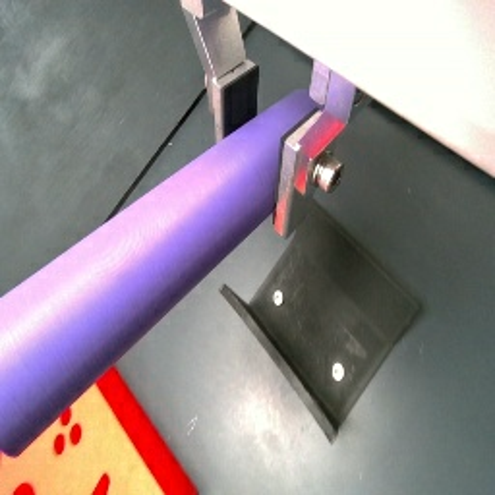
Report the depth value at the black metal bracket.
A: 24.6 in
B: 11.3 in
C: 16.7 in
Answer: B
